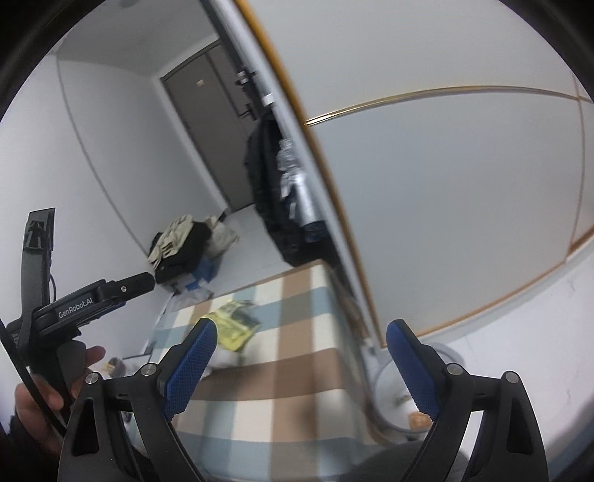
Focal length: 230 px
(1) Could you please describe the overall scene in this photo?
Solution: This is a tilted, wide-angle view of an indoor space with pale walls, large white panels with gold-coloured trim and a door at the far end. A surface with a checked cover is in the middle, with some items on it and more piled on the floor beyond. Gripper jaws with blue pads are in the foreground, and a hand is holding a black device at the left.
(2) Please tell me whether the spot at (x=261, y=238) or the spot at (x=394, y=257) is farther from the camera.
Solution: the spot at (x=261, y=238)
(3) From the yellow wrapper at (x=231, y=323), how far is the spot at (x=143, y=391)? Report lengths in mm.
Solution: ~339 millimetres
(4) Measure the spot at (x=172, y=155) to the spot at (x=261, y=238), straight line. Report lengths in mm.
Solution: ~1333 millimetres
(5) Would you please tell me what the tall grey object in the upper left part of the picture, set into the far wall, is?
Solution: It is a closed grey door.
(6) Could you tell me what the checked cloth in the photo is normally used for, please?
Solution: Covering a surface
